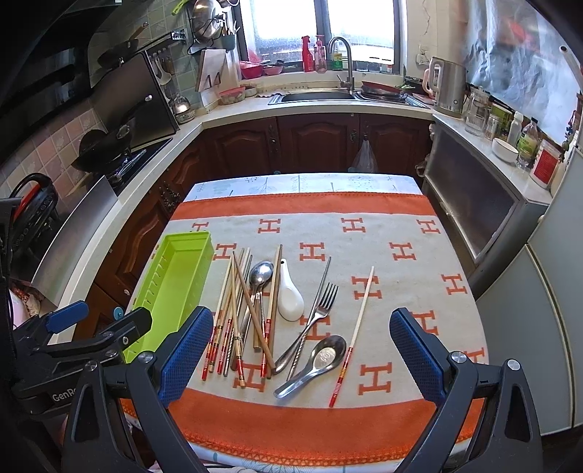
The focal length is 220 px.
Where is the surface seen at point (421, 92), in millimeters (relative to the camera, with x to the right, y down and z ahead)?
(712, -934, 937)

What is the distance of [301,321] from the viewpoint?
33.6 centimetres

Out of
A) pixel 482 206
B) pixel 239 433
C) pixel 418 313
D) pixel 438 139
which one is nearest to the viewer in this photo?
pixel 239 433

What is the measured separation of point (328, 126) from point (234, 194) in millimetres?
594

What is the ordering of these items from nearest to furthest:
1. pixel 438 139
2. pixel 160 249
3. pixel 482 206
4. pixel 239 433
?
pixel 239 433, pixel 160 249, pixel 482 206, pixel 438 139

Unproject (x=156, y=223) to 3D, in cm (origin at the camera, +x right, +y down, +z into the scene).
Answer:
(-48.0, -8.7, 62.6)

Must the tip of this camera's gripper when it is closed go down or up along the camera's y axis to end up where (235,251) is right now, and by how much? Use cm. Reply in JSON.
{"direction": "up", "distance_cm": 3.4}

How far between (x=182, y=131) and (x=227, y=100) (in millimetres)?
414

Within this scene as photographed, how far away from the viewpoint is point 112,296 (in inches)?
16.25

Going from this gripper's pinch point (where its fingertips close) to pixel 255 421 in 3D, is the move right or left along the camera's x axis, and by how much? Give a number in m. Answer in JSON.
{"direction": "left", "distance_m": 0.064}

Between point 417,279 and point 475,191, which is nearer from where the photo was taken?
point 417,279

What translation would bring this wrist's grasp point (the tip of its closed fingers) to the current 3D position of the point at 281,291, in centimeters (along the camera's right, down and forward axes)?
(-3.3, 3.0, 22.4)

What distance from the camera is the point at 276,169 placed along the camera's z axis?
3.468ft

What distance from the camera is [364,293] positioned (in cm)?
35.7

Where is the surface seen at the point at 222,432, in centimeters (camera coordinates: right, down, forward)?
(-11.1, 25.7, 22.0)

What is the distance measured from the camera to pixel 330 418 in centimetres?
23.4

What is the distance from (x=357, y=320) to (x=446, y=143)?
2.923ft

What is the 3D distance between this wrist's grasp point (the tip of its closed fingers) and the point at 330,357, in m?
0.206

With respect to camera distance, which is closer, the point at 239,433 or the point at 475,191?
the point at 239,433

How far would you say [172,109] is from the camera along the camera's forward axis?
0.847 meters

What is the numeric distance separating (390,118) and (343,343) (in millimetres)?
974

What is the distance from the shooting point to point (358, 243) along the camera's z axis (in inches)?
16.89

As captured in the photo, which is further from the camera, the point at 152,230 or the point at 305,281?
the point at 152,230

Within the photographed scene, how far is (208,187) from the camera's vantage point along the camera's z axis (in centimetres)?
62.1

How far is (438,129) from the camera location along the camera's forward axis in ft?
2.557

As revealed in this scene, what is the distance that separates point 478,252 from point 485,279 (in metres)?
0.102

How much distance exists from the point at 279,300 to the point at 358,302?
0.127m
